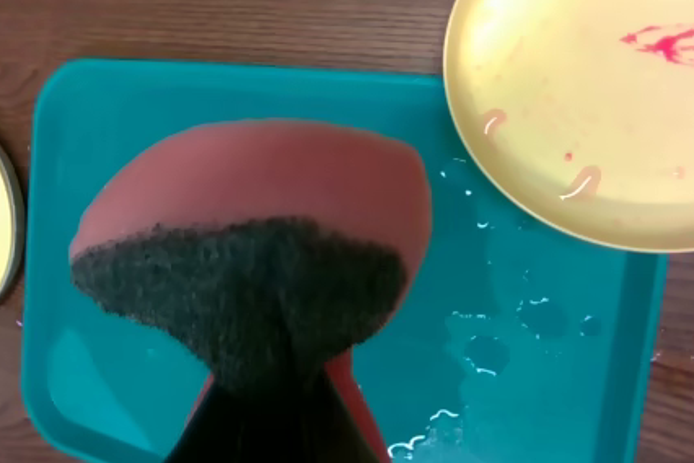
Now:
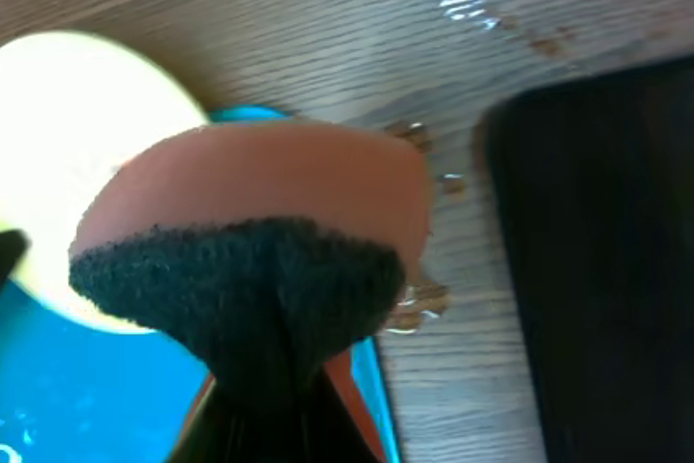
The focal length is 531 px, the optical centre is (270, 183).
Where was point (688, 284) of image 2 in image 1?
out of view
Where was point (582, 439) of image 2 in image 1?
out of view
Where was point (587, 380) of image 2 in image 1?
out of view
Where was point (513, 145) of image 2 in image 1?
out of view
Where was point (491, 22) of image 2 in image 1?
out of view
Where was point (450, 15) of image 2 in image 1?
out of view
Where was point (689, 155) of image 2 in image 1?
out of view
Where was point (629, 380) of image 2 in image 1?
out of view
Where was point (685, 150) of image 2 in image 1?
out of view
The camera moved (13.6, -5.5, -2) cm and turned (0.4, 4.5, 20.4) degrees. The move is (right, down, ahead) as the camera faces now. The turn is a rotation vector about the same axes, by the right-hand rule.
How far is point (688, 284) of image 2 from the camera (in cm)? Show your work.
Match in image 1: out of view, so can't triangulate
Depth ~ 26.9 cm
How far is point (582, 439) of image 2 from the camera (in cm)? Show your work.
Match in image 1: out of view, so can't triangulate
Depth ~ 29.1 cm
